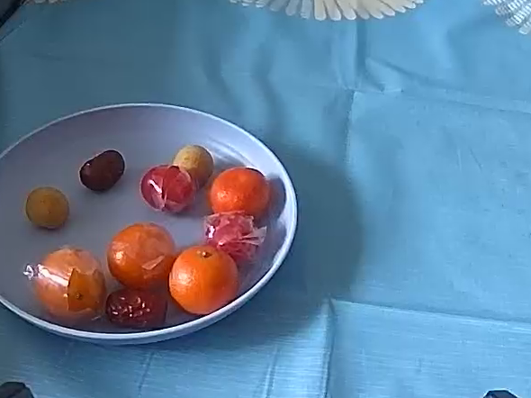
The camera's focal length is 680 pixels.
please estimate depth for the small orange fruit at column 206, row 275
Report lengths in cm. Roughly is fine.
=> about 35 centimetres
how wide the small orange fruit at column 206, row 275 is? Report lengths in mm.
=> about 37 millimetres
